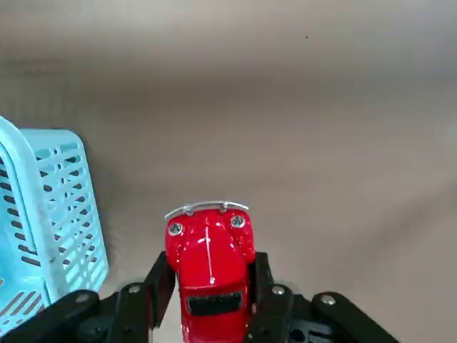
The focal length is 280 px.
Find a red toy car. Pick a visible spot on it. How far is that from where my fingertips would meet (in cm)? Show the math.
Where the fingertips would meet: at (215, 265), depth ~ 15.6 cm
Red toy car: at (210, 250), depth ~ 12.9 cm
Forward = object depth - fingertip depth = 12.9 - 15.6 = -2.7 cm
Right of the fingertips ~ -0.1 cm
Down from the fingertips ~ -1.6 cm
Distance = sqrt(forward**2 + right**2 + down**2) = sqrt((-2.7)**2 + (-0.1)**2 + (-1.6)**2) = 3.1 cm
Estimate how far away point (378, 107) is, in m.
0.414
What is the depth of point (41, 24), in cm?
38.3
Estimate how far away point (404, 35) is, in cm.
39.1
